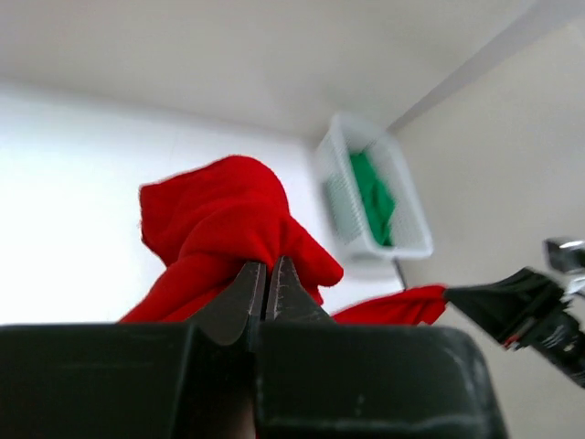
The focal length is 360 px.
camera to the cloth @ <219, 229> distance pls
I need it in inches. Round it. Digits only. 5
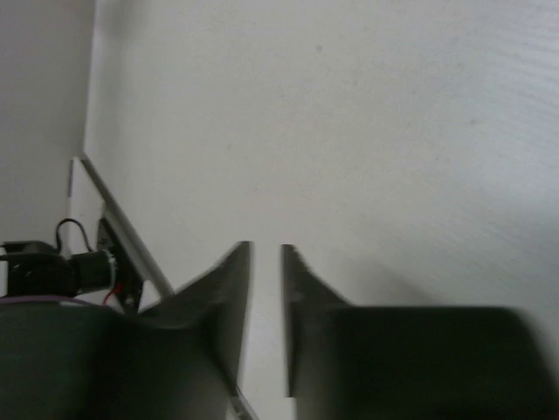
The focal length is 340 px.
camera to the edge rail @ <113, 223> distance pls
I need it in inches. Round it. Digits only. 22
